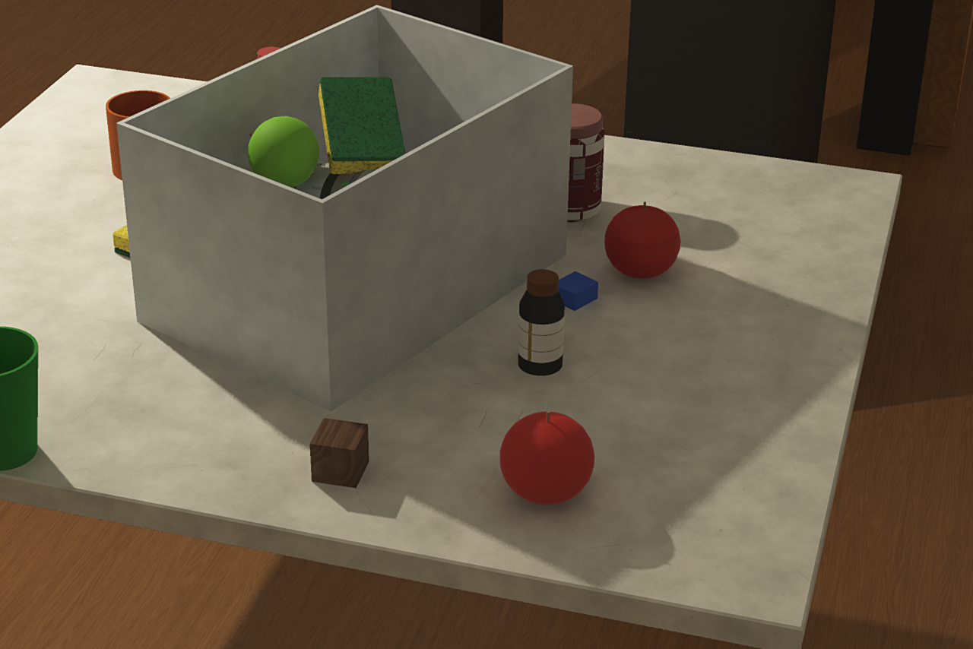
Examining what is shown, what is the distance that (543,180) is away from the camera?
1911 mm

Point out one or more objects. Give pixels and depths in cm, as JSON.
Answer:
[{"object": "bottle", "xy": [541, 324], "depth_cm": 176.6}, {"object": "block", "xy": [339, 453], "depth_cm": 162.3}]

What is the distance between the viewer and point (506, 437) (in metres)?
1.606

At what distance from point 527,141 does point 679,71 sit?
967 millimetres

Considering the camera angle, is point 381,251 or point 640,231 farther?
point 640,231

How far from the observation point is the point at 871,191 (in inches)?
84.02

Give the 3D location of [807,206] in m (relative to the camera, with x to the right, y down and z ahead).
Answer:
(0.362, -0.133, 2.101)

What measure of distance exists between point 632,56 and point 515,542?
1.358 m

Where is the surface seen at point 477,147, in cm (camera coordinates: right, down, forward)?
(-0.8, -17.1, 179.3)

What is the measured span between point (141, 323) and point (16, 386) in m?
0.274

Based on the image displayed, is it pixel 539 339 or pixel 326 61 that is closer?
pixel 539 339

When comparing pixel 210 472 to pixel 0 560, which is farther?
pixel 0 560

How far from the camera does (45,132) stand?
2243 millimetres

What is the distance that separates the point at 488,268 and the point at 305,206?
0.963ft

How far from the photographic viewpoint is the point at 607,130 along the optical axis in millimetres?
4020

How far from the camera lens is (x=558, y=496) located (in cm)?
159.1

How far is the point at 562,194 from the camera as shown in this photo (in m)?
1.952

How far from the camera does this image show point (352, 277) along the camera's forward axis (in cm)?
169.8
